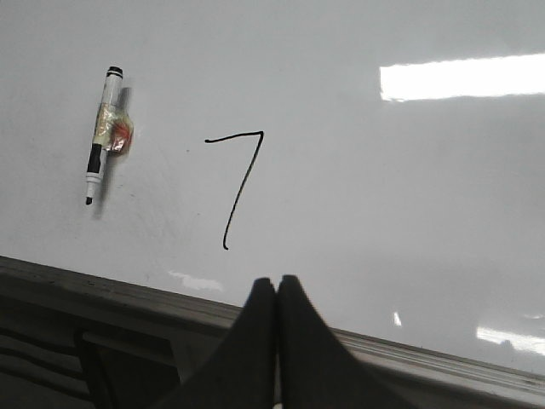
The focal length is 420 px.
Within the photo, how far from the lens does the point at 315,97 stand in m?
0.357

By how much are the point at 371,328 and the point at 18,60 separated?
53.6 centimetres

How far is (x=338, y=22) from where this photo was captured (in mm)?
369

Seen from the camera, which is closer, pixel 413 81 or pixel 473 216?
pixel 473 216

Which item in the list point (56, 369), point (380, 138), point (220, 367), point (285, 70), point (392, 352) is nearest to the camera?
point (220, 367)

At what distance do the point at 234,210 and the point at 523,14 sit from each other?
0.881 feet

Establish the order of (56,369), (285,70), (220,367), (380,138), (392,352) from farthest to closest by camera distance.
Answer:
(56,369), (285,70), (380,138), (392,352), (220,367)

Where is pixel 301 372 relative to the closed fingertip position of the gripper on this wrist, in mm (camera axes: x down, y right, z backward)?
(-2, 4, 47)

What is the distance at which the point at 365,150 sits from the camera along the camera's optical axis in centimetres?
32.8

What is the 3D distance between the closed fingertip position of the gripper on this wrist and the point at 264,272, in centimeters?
21.9

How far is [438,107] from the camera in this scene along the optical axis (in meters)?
0.316

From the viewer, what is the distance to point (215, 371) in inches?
2.79

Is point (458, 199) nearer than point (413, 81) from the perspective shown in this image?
Yes

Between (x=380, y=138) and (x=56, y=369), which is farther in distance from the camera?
(x=56, y=369)

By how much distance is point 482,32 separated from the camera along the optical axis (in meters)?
0.319

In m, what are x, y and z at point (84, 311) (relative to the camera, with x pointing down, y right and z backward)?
(0.115, -0.190, -0.418)

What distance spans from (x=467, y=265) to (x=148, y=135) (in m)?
0.311

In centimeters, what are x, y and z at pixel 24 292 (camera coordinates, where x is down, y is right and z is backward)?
(10.1, -26.2, -43.8)

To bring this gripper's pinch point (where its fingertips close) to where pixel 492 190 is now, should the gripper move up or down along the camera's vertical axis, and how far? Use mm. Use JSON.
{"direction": "up", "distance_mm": 35}

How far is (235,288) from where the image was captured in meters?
0.340

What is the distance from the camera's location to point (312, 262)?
0.321 meters

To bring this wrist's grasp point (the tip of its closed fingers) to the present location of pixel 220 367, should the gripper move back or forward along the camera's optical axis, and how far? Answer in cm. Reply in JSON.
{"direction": "back", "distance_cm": 4.5}

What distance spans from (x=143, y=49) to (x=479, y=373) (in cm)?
42.7

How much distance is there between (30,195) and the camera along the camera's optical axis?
0.464 meters

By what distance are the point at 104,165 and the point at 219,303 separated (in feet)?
0.601

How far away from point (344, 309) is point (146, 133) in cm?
26.0

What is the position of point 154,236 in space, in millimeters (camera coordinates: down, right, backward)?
(38, -112, -385)
